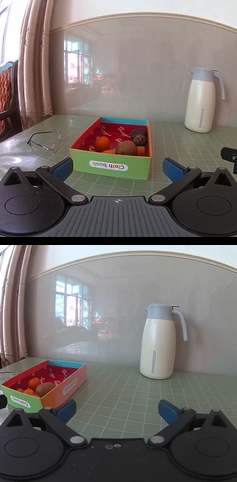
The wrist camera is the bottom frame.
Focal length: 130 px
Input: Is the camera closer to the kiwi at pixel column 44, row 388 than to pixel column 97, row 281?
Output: Yes
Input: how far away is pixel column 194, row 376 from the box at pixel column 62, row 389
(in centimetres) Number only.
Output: 48
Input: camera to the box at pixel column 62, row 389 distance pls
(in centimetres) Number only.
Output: 30
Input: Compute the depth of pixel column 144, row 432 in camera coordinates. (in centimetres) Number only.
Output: 23
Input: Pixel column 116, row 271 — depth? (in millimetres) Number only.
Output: 512
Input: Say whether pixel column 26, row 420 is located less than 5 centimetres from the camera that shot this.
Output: No
